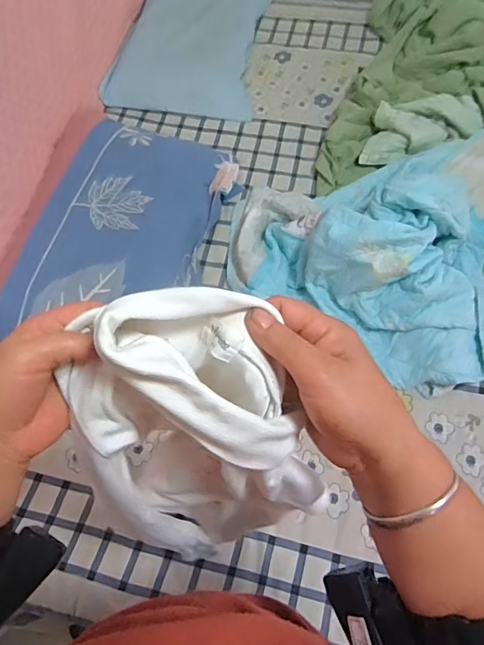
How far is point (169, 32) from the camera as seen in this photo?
1.443 m

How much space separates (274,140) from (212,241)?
0.392 meters

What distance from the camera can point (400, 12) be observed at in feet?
4.716

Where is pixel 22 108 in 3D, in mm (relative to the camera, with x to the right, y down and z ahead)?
(-494, -480, 1017)

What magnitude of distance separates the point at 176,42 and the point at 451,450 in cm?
136.9

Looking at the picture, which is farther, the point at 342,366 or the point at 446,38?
the point at 446,38

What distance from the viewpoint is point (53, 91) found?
1.118 metres

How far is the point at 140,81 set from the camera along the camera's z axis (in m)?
1.351

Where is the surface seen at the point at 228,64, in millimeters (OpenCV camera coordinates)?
(-45, -795, 1434)

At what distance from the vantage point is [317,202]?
111.9 centimetres

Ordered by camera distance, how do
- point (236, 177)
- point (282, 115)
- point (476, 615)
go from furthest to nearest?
point (282, 115) → point (236, 177) → point (476, 615)

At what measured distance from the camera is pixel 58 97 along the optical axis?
113.4cm

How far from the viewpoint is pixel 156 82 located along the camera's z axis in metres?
1.366

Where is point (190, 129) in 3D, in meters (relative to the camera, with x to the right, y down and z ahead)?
(-0.151, -0.556, 1.327)

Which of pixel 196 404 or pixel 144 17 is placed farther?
pixel 144 17

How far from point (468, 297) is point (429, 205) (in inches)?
8.48

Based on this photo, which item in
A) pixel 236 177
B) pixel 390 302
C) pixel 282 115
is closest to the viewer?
pixel 390 302

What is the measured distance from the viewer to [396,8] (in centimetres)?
144.6

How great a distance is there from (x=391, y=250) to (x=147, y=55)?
39.25 inches

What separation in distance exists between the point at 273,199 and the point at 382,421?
89.4 cm

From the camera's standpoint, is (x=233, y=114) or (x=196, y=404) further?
(x=233, y=114)

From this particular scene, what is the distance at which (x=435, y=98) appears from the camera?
124.1cm

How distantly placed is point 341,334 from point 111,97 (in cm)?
128.5
